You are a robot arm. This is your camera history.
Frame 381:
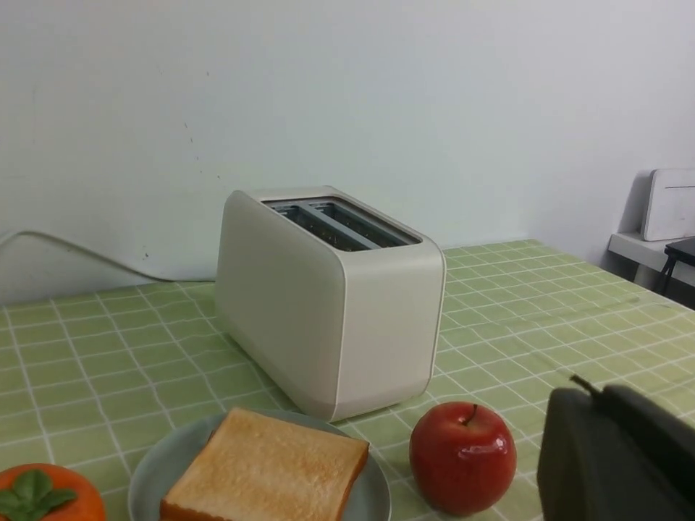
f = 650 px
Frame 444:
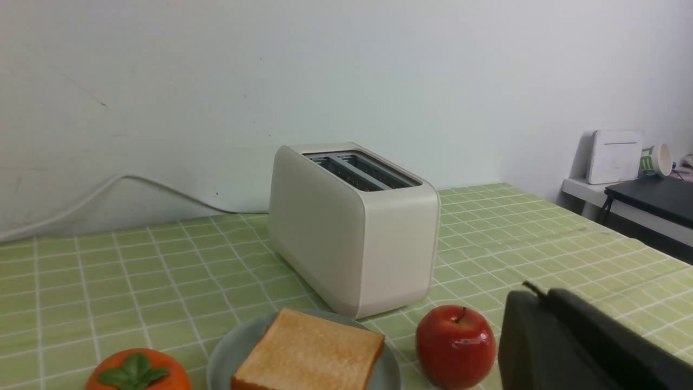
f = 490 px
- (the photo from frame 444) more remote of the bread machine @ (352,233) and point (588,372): The bread machine @ (352,233)
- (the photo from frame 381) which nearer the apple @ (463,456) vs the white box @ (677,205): The apple
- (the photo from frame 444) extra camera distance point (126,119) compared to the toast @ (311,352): 9.1 in
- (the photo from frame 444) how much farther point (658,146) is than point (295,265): 29.9 in
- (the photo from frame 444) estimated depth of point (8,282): 22.5 in
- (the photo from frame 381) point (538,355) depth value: 30.8 in
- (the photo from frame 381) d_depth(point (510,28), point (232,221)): 13.5 in
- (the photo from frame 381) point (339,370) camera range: 21.1 in
